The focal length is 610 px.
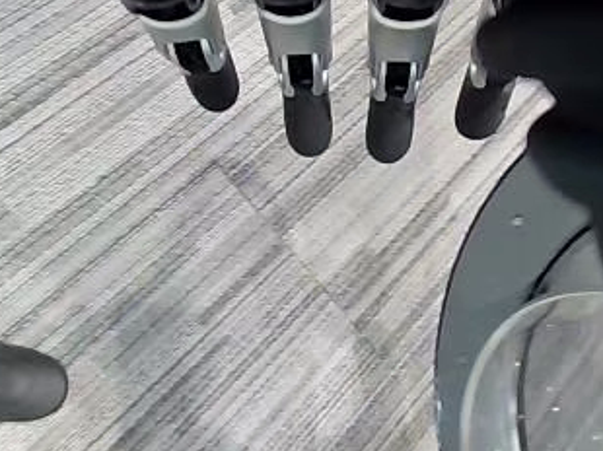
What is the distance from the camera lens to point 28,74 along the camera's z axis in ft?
1.85

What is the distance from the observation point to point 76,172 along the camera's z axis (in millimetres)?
572

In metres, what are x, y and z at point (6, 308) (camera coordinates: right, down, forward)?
(-0.248, 0.071, 0.543)

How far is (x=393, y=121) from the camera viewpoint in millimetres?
182

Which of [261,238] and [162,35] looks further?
[261,238]

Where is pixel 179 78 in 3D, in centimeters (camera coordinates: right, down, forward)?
(-11.6, -14.2, 61.3)

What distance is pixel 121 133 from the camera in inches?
23.15

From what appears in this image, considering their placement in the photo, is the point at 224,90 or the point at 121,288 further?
the point at 121,288

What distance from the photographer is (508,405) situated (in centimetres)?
34.5

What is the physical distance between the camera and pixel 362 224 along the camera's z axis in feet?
2.23

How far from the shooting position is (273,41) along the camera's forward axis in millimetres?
175

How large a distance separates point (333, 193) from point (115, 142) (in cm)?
22.5

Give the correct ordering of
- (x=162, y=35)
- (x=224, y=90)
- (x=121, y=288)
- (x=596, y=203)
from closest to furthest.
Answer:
(x=596, y=203) → (x=162, y=35) → (x=224, y=90) → (x=121, y=288)

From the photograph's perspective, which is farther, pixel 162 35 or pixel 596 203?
pixel 162 35

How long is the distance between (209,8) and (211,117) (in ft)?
1.59

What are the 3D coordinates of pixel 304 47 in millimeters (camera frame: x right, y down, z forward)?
(1, -49, 172)

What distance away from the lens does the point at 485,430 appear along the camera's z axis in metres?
0.35

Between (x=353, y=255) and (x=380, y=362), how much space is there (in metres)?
0.12

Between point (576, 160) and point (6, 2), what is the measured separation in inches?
23.69

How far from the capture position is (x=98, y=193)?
577 mm

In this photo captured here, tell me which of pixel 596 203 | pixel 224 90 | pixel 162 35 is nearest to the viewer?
pixel 596 203

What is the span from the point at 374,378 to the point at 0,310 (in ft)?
1.22

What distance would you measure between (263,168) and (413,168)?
18.6 centimetres
